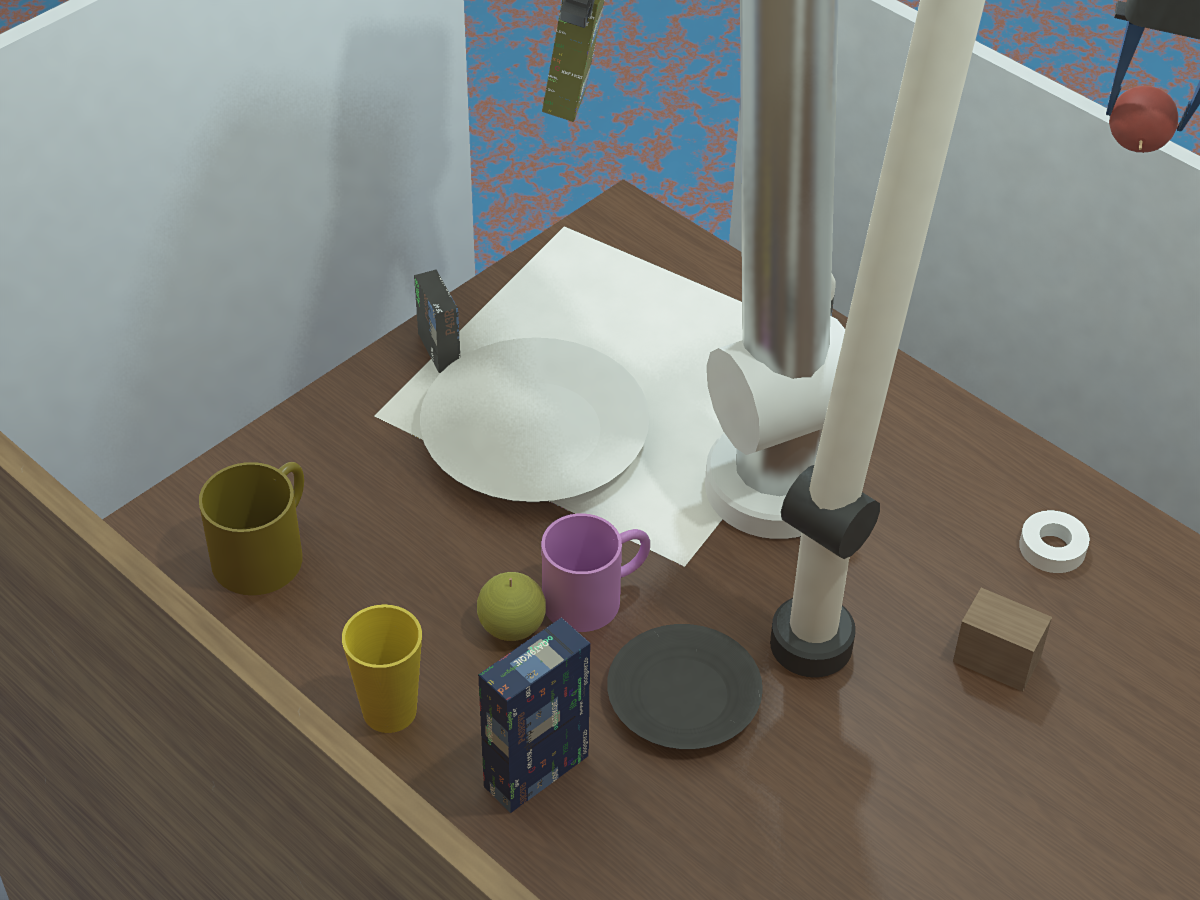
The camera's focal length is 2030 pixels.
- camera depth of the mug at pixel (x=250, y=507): 2.01 meters
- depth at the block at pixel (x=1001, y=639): 1.87 meters
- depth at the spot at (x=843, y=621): 1.91 meters
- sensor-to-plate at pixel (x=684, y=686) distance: 1.90 meters
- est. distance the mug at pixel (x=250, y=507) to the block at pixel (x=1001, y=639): 0.74 meters
